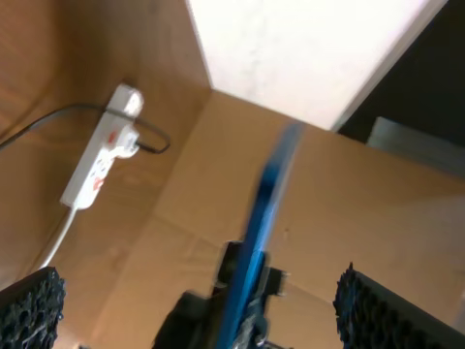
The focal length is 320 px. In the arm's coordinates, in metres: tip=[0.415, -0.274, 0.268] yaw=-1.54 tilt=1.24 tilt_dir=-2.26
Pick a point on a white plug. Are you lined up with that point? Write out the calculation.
White plug: pixel (111, 144)
Going straight down, the gripper lands: left of the image
Error right in the image ~ 0.149 m
Error up in the image ~ -0.300 m
Image right, in the arm's axes = (cos(yaw), sin(yaw)) = (cos(-1.54), sin(-1.54)) = (0.031, -1.000)
Image up, in the arm's axes = (-sin(yaw), cos(yaw)) = (1.000, 0.031)
Move = error right * image right + error up * image up = 0.149 * (0.031, -1.000) + (-0.300) * (1.000, 0.031) = (-0.295, -0.158) m
Target = tip + move = (0.415, -0.274) + (-0.295, -0.158) = (0.120, -0.432) m
Length of the move = sqrt((-0.295)**2 + (-0.158)**2) = 0.335 m
Lined up (within 0.02 m)? 0.335 >= 0.02, so no
